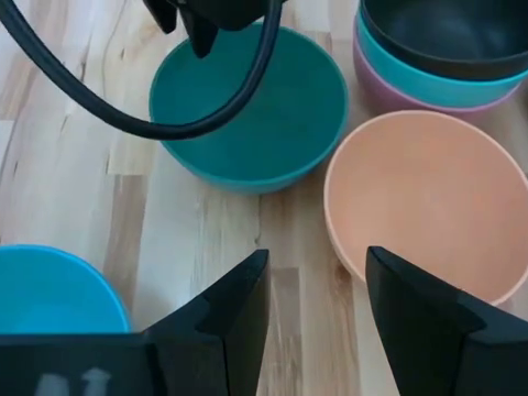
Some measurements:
To line the blue plastic bowl at (18,289) up with the gripper, the robot's other arm would have to move it in this image to the right.
Which way the pink bowl at (388,100) moves to reach the blue plastic bowl at (18,289), left or right in the image: left.
The side of the image the turquoise bowl at (264,150) must move toward to reach the orange bowl at (430,197) is the right.
Taking the blue plastic bowl at (18,289) as reference, the black bowl at (476,40) appears on the right side in the photo.
